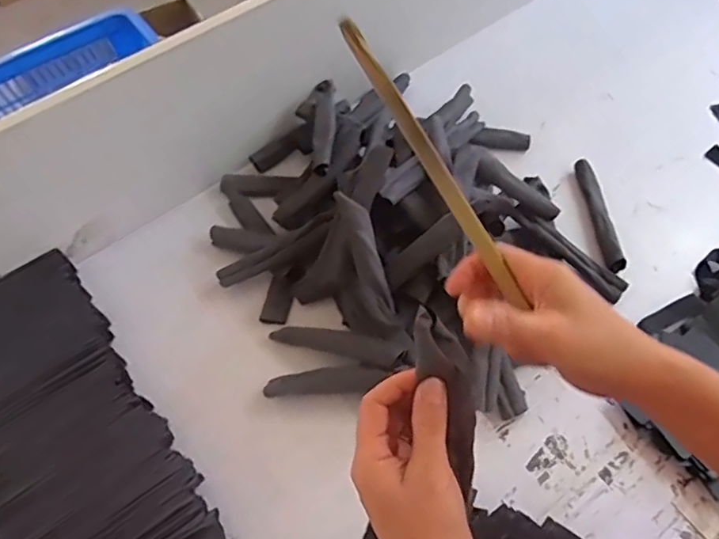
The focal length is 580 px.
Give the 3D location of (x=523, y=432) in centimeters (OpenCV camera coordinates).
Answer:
(20.0, 19.8, 69.8)

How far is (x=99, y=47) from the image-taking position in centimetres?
114.8

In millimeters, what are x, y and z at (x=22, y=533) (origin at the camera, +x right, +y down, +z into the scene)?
(-359, 283, 675)

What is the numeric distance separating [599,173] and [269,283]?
523 mm

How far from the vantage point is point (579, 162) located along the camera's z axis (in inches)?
34.43

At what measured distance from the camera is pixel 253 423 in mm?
731

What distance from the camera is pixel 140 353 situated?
80.8cm

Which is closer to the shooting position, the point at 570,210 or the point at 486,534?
the point at 486,534

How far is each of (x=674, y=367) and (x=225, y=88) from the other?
0.78 metres

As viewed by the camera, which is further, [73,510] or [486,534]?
[73,510]

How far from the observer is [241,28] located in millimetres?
879

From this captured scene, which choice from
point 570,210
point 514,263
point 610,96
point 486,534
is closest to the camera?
point 514,263

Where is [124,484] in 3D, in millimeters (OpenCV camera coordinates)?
(-262, 241, 694)

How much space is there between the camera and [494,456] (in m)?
0.69

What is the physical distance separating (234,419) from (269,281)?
0.19 metres

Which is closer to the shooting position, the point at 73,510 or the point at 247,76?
the point at 73,510

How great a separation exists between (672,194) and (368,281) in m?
0.51

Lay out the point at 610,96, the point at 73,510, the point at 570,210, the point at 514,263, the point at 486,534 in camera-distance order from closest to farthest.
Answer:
1. the point at 514,263
2. the point at 486,534
3. the point at 73,510
4. the point at 570,210
5. the point at 610,96

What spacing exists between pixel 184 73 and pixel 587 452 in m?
0.77

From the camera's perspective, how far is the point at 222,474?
0.71 metres

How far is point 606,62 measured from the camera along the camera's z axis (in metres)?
0.98

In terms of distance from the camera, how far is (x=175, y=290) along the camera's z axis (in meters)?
0.86

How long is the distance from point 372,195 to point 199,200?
32.5 cm
